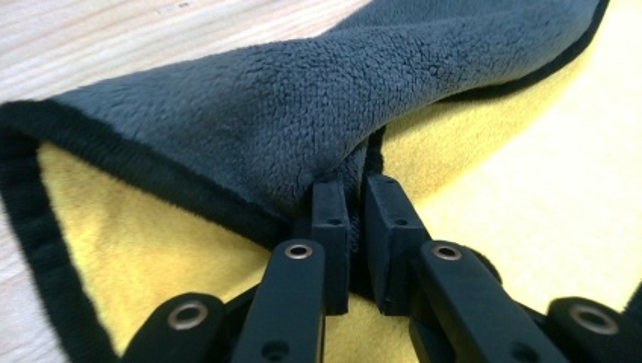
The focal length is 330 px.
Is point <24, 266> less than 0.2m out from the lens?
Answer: Yes.
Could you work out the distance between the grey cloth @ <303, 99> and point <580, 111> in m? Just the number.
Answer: 0.147
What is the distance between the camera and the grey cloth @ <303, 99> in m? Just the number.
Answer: 0.100
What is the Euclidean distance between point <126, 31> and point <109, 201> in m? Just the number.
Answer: 0.109
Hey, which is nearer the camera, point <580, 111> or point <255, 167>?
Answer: point <255, 167>
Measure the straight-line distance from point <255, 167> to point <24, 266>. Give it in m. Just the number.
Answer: 0.080
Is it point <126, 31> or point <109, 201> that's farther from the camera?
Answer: point <126, 31>
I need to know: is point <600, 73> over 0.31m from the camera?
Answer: No.
